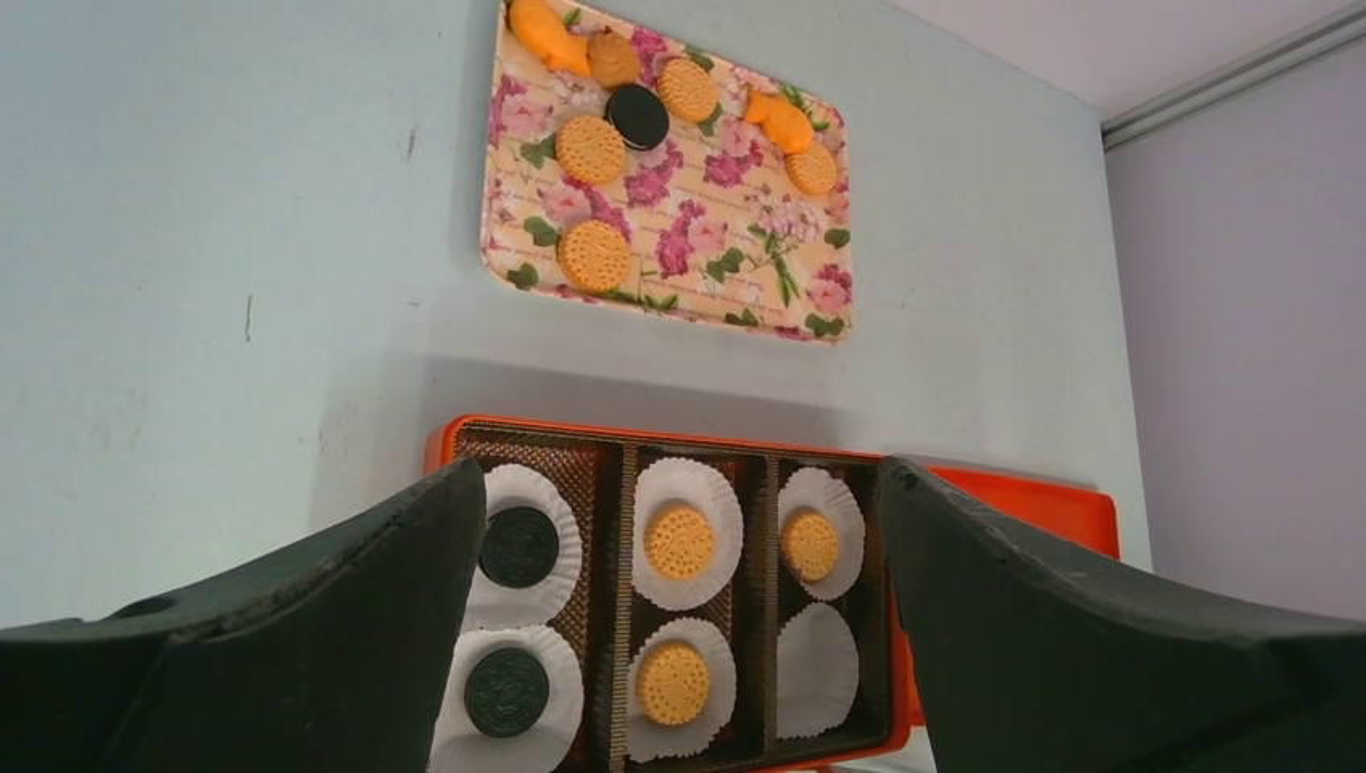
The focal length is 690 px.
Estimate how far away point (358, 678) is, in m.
0.091
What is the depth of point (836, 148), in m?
0.586
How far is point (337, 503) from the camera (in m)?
0.367
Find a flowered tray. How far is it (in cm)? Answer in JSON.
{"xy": [741, 264], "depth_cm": 52.5}
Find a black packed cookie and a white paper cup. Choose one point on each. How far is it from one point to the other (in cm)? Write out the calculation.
Black packed cookie: pixel (638, 113), depth ≈ 48.6 cm
White paper cup: pixel (680, 482), depth ≈ 45.7 cm
Offset in the image plane ≈ 25.7 cm
Depth offset = 48.6 − 45.7 = 2.9 cm
Straight-line distance = √(offset in the image plane² + depth offset²) = √(25.7² + 2.9²) = 25.9 cm
